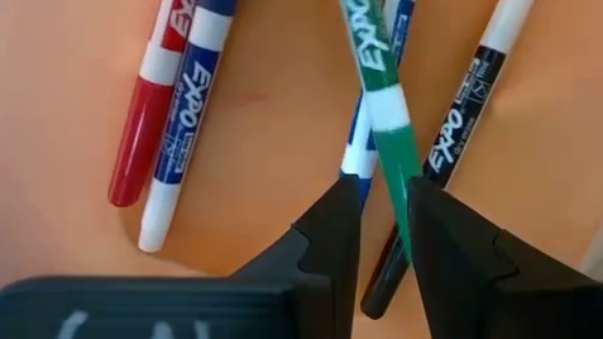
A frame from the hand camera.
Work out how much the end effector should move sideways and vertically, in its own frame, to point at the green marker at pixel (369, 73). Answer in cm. left by 0.6, then up by 3.1
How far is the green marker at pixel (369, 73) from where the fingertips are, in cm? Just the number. 3.4
